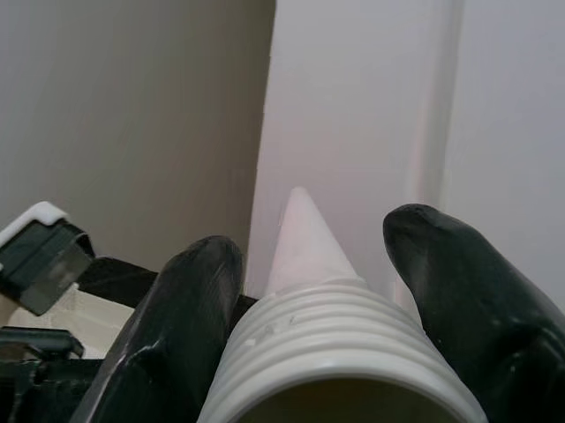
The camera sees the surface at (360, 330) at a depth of 0.060 m.
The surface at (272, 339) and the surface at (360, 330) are 0.015 m apart.
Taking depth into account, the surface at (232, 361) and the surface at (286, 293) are 0.016 m apart.
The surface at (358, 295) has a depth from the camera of 0.069 m.
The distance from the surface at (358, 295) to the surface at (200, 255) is 0.035 m.
